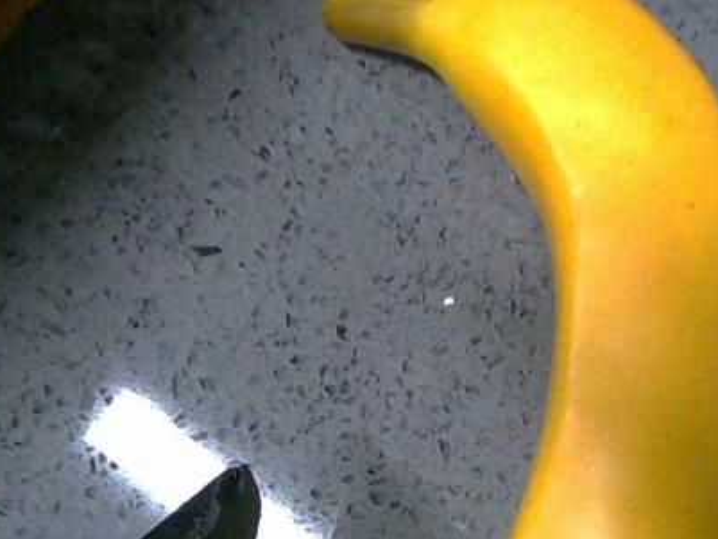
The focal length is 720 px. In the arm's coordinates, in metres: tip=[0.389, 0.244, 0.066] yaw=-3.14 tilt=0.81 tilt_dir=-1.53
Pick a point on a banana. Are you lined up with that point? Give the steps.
Banana: pixel (645, 276)
Going straight down, the gripper lands at: (520, 486)
Gap right in the image ≈ 0.020 m
Gap up in the image ≈ 0.033 m
Image right, in the arm's axes = (cos(yaw), sin(yaw)) = (cos(-3.14), sin(-3.14)) = (-1.000, -0.002)
Image up, in the arm's axes = (-sin(yaw), cos(yaw)) = (0.002, -1.000)
Move = gap right * image right + gap up * image up = 0.020 * (-1.000, -0.002) + 0.033 * (0.002, -1.000) = (-0.020, -0.033) m
Goal = tip + move = (0.389, 0.244) + (-0.020, -0.033) = (0.369, 0.211) m
Length of the move = sqrt((-0.020)^2 + (-0.033)^2) = 0.039 m
Lined up (within 0.02 m)? 0.039 >= 0.02, so no
